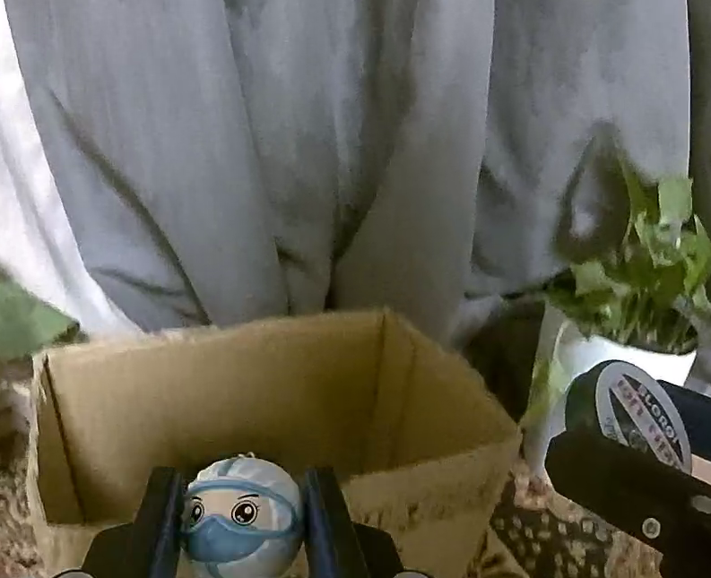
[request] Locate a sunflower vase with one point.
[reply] No sunflower vase in this image
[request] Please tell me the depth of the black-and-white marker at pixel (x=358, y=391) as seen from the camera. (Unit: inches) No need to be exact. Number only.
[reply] Not visible
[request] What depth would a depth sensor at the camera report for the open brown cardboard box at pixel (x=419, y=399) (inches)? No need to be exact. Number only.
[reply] 14
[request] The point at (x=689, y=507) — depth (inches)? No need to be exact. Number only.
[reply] 4
